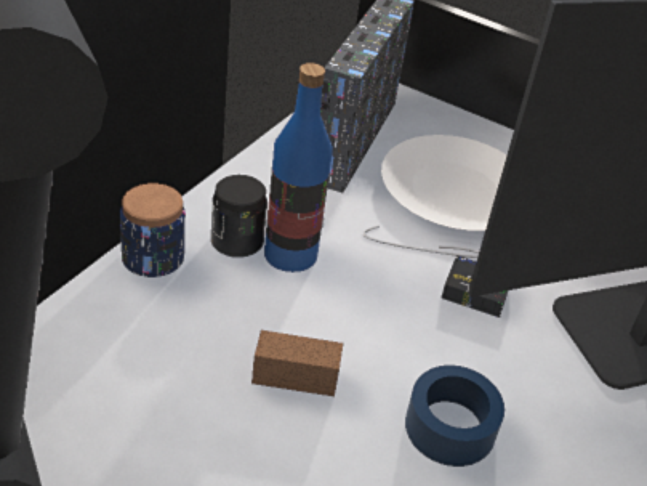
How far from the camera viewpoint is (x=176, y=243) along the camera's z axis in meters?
1.18

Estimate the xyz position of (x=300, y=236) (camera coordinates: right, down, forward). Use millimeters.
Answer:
(-31, -9, 1202)

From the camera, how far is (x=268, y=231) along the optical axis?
1225 mm

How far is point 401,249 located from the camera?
130.5 cm

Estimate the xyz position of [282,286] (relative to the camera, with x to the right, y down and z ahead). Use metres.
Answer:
(-0.055, 0.058, 1.221)

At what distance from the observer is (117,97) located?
1625 millimetres

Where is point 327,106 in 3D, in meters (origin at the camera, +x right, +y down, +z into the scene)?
(0.006, -0.201, 1.304)

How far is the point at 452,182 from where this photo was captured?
1.44m

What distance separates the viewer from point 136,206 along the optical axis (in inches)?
45.51

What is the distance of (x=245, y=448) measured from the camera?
1019mm

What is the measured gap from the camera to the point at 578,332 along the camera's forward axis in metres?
1.20

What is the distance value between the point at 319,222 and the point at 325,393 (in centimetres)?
24.4

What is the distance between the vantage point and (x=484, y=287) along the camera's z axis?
1037mm
